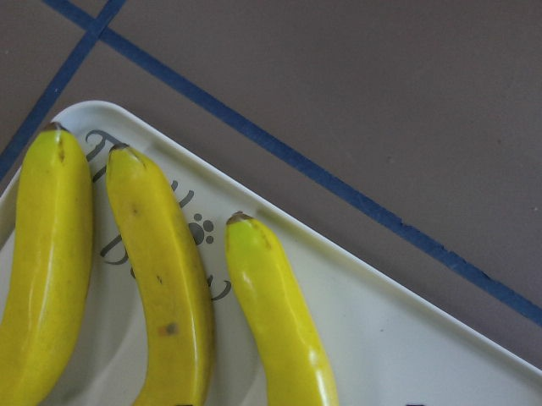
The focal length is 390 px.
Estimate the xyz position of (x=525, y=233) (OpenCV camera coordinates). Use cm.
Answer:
(16.2, 1.8, 25.0)

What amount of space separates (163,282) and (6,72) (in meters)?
0.177

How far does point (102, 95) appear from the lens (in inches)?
9.99

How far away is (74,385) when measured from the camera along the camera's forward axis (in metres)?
0.242

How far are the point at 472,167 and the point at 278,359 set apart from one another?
0.555ft

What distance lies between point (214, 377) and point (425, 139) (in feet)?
0.656

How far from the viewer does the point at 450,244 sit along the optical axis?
24.9 cm

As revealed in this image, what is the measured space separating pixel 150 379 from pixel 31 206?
114 mm

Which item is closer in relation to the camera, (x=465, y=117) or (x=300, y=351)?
(x=300, y=351)

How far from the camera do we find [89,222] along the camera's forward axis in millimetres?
234

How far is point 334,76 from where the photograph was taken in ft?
0.834

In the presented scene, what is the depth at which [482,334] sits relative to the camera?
0.809 feet

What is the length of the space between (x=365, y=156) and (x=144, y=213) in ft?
0.457

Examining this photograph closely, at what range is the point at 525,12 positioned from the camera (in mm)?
256

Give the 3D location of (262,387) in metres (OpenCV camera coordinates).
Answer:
(-0.006, 0.112, 0.242)

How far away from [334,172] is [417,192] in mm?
54

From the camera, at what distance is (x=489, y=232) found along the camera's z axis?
0.820 ft

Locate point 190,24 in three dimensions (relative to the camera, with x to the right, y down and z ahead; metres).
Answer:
(-0.053, -0.117, 0.256)

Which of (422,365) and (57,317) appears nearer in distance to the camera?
(57,317)

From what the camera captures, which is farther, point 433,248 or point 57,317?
point 433,248

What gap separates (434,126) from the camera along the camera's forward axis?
253 mm
